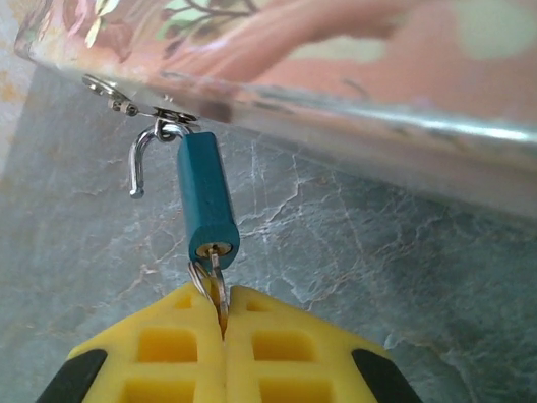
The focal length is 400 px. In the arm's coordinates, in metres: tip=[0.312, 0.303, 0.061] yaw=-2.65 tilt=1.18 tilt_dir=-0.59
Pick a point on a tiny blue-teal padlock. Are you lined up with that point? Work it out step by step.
Tiny blue-teal padlock: pixel (206, 194)
Going straight down, the gripper lands at: (340, 318)
Gap right in the picture ≈ 0.013 m, after correcting for the viewing angle (in raw pixels, the point is left of the landing spot)
Gap up in the picture ≈ 0.019 m
Picture right, in the arm's axes = (cos(yaw), sin(yaw)) = (cos(-2.65), sin(-2.65)) = (-0.882, -0.472)
Picture up, in the arm's axes = (-sin(yaw), cos(yaw)) = (0.472, -0.882)
Move = gap right · picture right + gap up · picture up = 0.013 · (-0.882, -0.472) + 0.019 · (0.472, -0.882) = (-0.002, -0.023) m
Target = tip + move = (0.312, 0.303) + (-0.002, -0.023) = (0.310, 0.280) m
Length of the move = √((-0.002)² + (-0.023)²) = 0.023 m
Lined up (within 0.02 m)? 0.023 ≥ 0.02, so no
